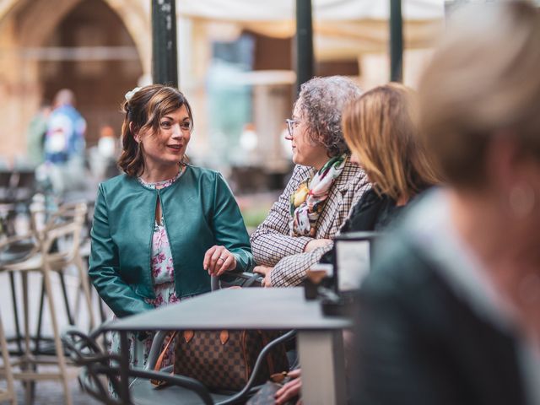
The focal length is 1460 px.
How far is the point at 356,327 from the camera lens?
206 cm

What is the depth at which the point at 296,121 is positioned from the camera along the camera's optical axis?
16.4 feet

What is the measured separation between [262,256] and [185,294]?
364 millimetres

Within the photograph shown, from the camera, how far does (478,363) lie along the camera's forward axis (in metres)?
1.83

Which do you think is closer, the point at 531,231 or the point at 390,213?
the point at 531,231

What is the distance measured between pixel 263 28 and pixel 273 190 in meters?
11.4

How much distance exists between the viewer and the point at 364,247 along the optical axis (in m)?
3.32

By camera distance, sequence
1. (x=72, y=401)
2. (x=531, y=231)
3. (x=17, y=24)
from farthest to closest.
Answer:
(x=17, y=24) → (x=72, y=401) → (x=531, y=231)

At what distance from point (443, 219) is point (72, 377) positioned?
21.1 feet

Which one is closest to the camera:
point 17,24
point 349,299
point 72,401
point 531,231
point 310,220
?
point 531,231

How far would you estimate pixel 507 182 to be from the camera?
1880 millimetres

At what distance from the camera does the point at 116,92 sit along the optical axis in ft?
134

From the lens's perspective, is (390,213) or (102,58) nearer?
(390,213)

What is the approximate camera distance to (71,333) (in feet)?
12.5

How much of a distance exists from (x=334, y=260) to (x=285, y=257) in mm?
1330

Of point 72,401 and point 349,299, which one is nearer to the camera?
point 349,299

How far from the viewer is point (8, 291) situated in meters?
14.7

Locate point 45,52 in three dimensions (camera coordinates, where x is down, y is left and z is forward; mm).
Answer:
(-3994, 5974, 38885)

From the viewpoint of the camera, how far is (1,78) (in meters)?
35.5

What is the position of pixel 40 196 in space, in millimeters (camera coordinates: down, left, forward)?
(-59, 2121, 13502)

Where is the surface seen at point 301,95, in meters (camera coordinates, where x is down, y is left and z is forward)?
(-0.37, -0.11, 5.03)

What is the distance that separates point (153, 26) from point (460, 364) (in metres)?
4.26

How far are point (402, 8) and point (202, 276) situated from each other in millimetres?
7103
